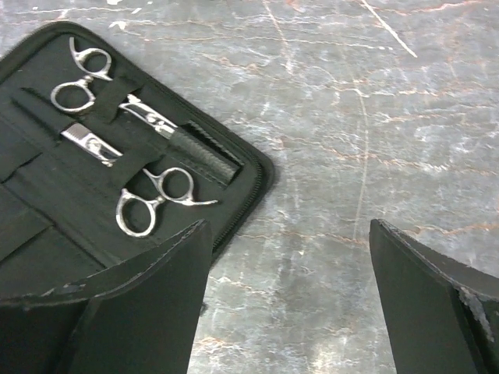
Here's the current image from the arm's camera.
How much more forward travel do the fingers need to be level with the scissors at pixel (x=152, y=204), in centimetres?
Roughly 5.1 cm.
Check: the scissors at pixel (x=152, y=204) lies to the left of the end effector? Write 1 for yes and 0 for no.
1
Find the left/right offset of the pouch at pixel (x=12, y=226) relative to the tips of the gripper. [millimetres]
Looks like 183 mm to the left.
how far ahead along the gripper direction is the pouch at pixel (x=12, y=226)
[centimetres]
I'd say 3.8 cm.
